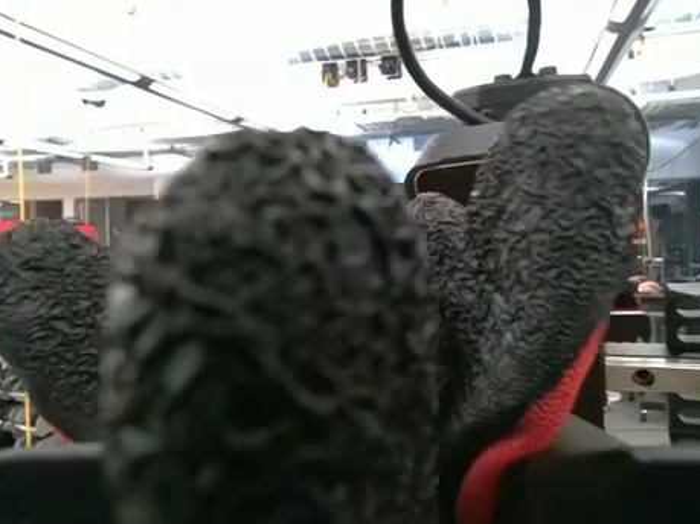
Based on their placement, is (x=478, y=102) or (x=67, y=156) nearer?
(x=478, y=102)

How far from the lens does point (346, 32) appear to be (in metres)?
3.860

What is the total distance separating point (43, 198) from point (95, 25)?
219.1 cm

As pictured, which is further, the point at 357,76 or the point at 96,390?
the point at 357,76

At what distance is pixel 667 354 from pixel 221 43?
13.660 feet

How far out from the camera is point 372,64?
4407 mm

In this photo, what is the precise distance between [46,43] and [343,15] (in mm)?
2106

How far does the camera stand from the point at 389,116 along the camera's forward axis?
4.954m

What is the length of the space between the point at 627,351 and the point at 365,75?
470.4cm

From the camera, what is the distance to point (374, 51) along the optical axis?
4140 mm

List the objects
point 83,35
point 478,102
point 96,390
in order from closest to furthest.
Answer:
1. point 96,390
2. point 478,102
3. point 83,35

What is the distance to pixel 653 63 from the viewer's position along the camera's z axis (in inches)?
153.41

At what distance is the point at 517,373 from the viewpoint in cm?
6.6

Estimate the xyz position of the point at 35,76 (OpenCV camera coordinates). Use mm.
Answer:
(-2480, -1463, 3915)

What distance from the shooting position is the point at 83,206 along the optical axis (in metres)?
4.891

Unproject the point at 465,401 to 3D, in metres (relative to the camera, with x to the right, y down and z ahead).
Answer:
(0.017, 0.020, 0.070)

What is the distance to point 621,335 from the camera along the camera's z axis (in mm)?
165

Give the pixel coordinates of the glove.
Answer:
(278, 323)
